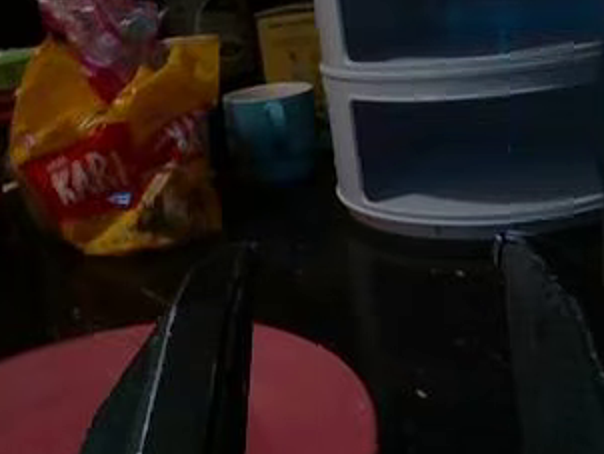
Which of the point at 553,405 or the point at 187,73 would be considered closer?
the point at 553,405

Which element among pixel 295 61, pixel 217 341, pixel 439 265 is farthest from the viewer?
pixel 295 61

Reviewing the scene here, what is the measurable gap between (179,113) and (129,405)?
0.56 meters

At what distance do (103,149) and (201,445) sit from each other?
551 mm

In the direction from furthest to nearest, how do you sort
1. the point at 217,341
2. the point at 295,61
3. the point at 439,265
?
the point at 295,61 → the point at 439,265 → the point at 217,341

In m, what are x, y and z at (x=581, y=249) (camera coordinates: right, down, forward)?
(0.178, 0.014, 0.511)

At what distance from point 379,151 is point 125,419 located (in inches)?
21.05

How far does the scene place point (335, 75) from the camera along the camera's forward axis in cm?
58.1

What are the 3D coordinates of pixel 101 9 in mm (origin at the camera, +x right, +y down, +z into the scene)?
(-152, -165, 597)

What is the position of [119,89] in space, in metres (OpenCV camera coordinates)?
(-0.140, -0.106, 0.611)

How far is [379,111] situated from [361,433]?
13.71 inches

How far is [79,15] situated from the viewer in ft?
1.98

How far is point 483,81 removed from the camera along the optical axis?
52.4 cm

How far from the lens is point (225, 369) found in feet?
0.26

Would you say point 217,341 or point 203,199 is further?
point 203,199

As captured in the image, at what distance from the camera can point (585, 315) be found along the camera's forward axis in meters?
0.09

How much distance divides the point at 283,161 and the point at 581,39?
0.31 meters

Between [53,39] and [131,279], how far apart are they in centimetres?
22.4

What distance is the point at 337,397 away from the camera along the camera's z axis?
309 millimetres

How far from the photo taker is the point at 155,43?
24.79 inches

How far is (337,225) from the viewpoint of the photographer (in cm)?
61.3

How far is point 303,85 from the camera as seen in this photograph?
81.8cm

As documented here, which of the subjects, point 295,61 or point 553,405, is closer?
point 553,405
